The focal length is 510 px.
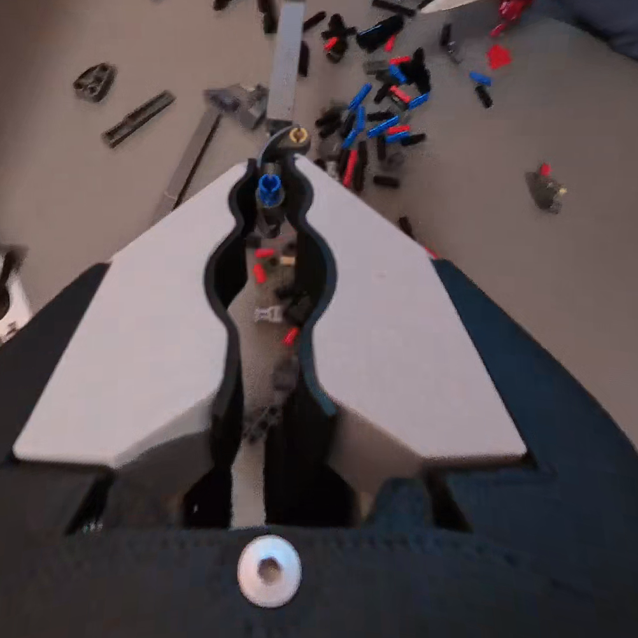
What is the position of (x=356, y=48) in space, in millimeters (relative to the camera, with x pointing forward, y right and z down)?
(318, 25, -183)

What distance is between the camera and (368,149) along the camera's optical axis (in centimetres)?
31.2

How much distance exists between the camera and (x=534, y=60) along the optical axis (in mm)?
358

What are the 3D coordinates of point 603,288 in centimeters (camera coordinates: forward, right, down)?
(34.6, 17.8, -2.5)

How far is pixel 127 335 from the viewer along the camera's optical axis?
0.079 meters

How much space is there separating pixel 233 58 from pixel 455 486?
298mm

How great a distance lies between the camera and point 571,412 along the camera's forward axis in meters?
0.075

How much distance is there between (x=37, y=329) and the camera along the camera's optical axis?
7.9 cm

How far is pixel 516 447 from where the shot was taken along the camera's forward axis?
7.1 cm

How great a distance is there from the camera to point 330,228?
0.336 ft

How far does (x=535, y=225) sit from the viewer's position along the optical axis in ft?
1.111

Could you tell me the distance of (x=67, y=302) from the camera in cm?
8.3

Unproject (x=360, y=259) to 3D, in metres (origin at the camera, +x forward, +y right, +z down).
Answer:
(0.096, 0.007, -0.012)

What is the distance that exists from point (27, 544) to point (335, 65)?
1.051 ft
